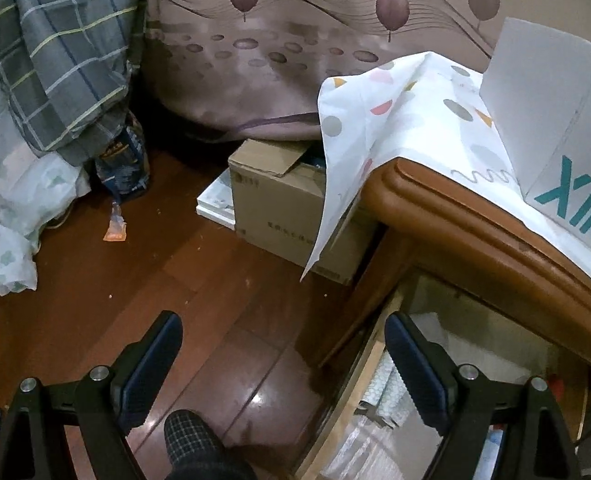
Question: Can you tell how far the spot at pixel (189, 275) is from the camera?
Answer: 61.9 cm

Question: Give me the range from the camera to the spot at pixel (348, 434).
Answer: 24.0 cm

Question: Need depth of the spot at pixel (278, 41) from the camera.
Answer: 44.6 cm

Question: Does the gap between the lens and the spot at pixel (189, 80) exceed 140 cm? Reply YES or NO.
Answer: NO

